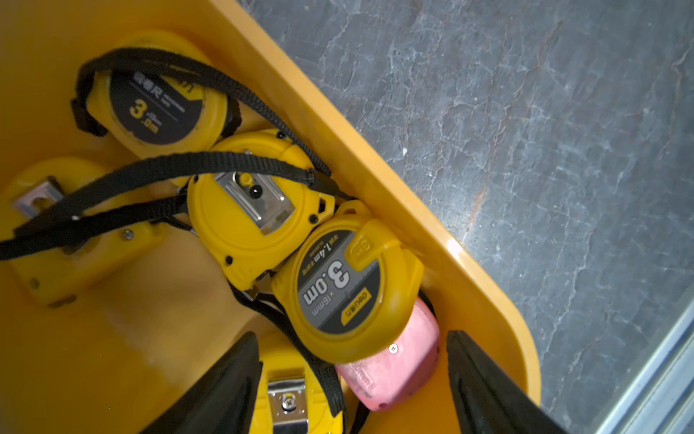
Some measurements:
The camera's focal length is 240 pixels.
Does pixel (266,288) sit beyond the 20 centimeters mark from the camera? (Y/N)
N.
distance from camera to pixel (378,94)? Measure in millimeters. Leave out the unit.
143
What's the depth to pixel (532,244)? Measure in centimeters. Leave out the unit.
15.8
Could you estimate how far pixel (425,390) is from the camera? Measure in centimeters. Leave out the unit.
13.2
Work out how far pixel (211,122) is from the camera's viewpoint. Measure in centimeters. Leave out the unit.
11.0
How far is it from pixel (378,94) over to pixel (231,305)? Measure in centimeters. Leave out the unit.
14.4
